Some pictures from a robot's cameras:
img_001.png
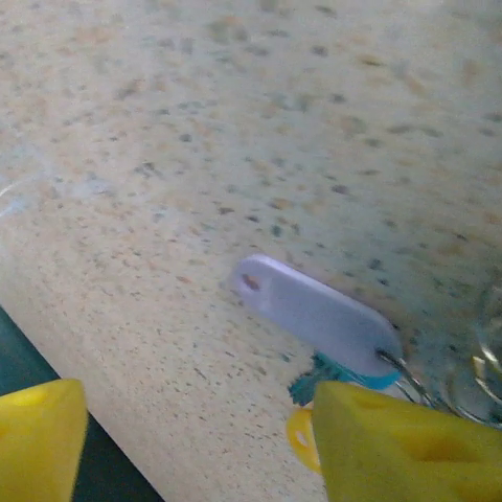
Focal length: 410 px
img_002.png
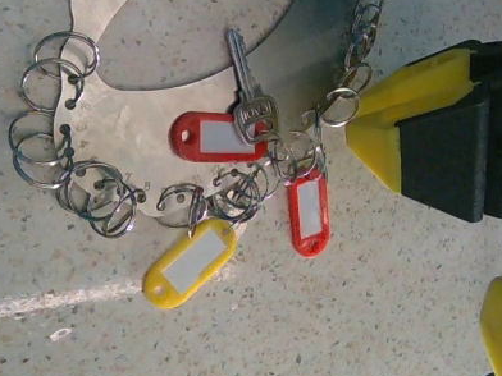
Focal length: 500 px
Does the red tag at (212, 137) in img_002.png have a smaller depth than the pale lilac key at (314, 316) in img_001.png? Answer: no
